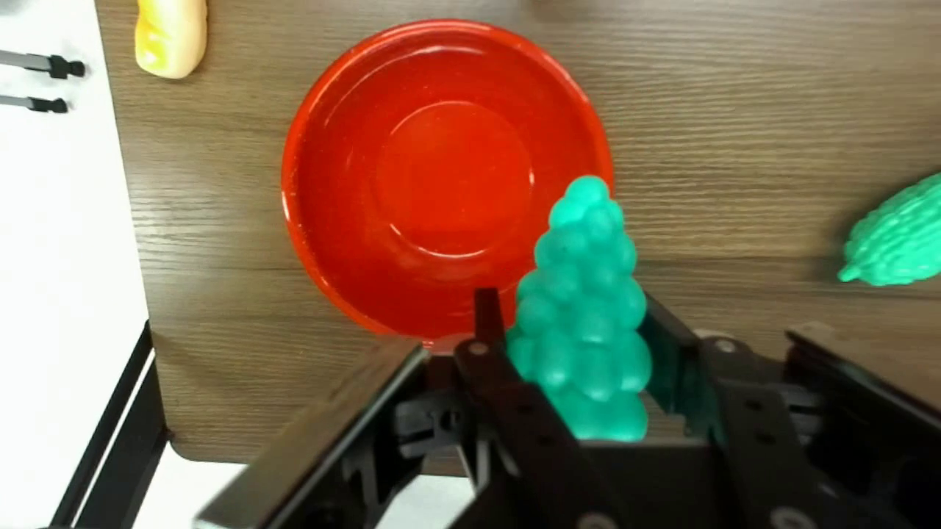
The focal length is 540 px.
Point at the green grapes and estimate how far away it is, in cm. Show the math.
Location: (584, 317)
Opposite edges: (517, 308), (645, 308)
Apparent span = 645 - 517 = 128 px
True span ~ 3.6 cm
Depth = focal length * true span / apparent span = 540 * 3.6 / 128 = 15.2 cm
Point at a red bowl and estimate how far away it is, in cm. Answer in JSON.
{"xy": [448, 169], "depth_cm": 30.9}
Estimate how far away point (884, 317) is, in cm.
32.1
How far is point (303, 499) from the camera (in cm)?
8.2
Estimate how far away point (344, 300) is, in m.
0.26
